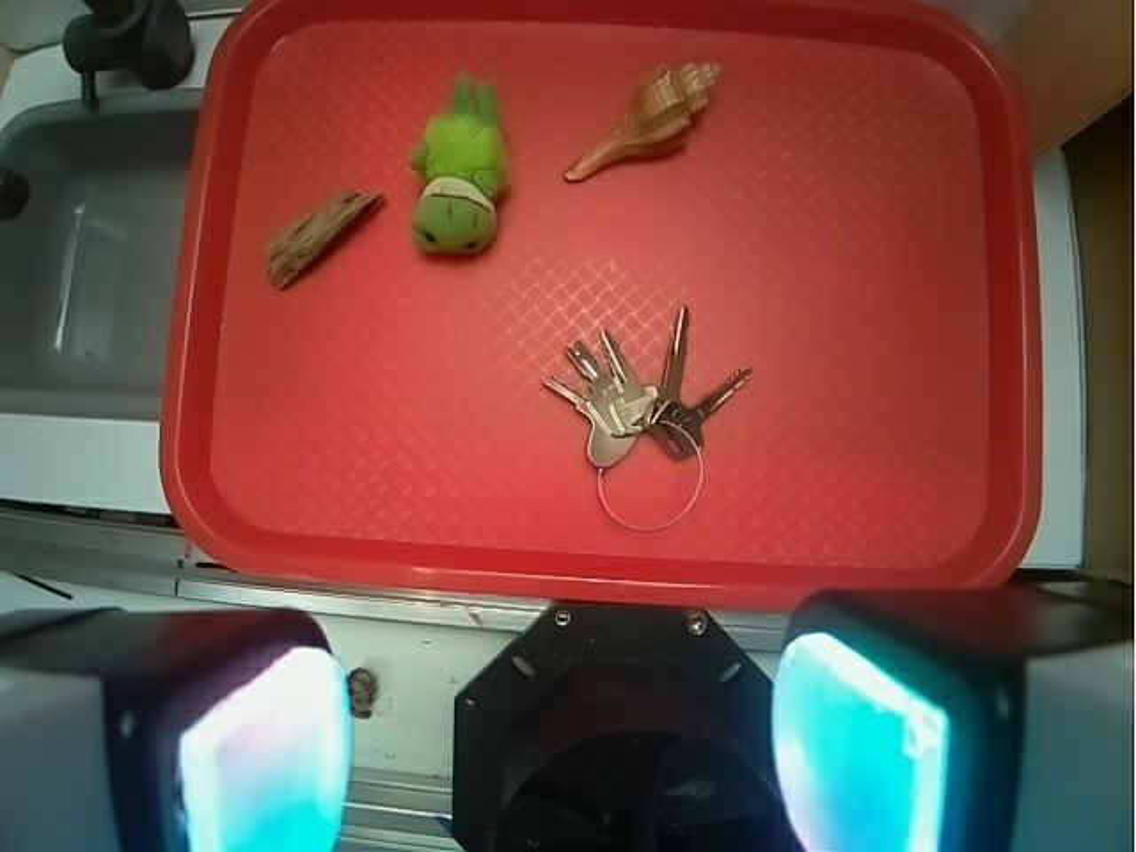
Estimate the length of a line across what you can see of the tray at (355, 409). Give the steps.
True span ≈ 40.7 cm
Opposite edges: (176, 303), (1035, 303)
Span in pixels = 1035 - 176 = 859 px
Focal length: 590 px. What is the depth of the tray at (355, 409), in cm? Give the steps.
Distance from the camera = focal length · true span / span in pixels = 590 · 40.7 / 859 = 28.0 cm
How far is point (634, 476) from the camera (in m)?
0.271
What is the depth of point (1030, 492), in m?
0.253
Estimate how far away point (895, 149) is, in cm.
27.9
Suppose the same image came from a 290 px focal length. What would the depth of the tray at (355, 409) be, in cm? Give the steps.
Distance from the camera = focal length · true span / span in pixels = 290 · 40.7 / 859 = 13.7 cm
